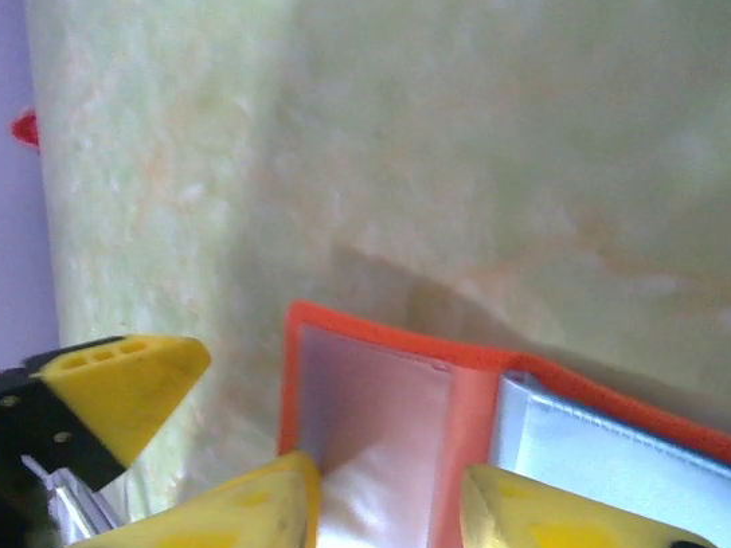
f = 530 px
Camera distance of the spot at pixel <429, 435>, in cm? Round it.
14 cm

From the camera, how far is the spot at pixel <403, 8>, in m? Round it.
0.15 m

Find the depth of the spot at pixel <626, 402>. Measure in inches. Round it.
4 in

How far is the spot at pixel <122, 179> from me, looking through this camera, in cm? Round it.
33 cm

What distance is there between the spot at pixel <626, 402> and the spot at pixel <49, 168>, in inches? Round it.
19 in

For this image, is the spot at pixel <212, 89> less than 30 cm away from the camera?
Yes

